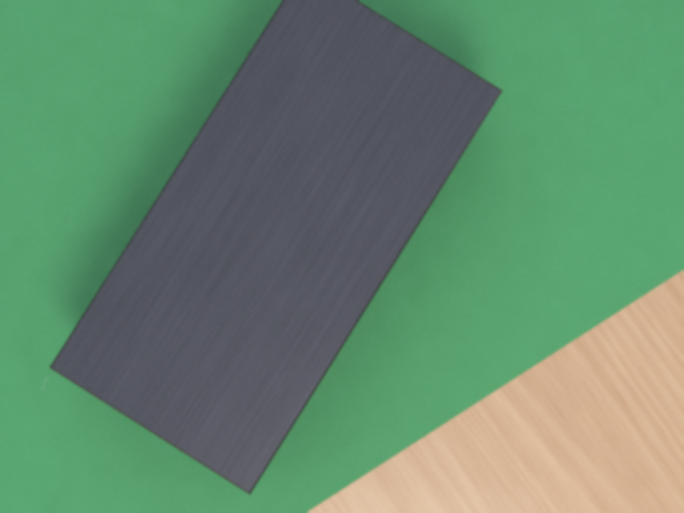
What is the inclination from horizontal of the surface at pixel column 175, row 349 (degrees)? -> around 0°
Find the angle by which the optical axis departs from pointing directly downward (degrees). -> around 2°
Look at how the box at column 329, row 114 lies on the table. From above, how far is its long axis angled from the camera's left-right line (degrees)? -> around 58°
